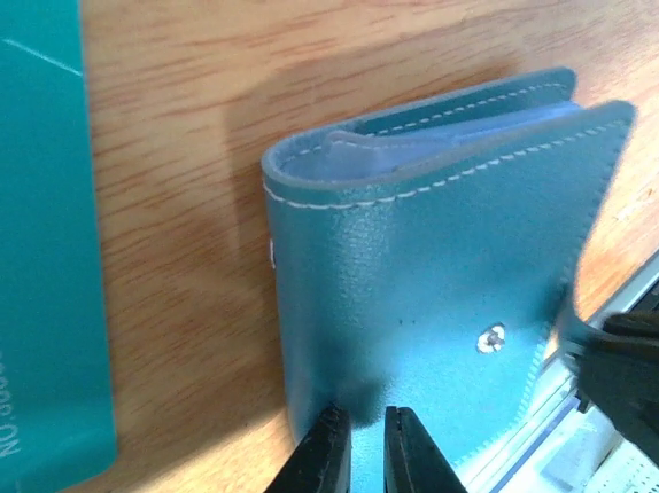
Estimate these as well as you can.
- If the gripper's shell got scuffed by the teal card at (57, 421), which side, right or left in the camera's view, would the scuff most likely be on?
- Left
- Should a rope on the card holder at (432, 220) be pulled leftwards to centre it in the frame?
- Yes
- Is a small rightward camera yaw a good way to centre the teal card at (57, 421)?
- No
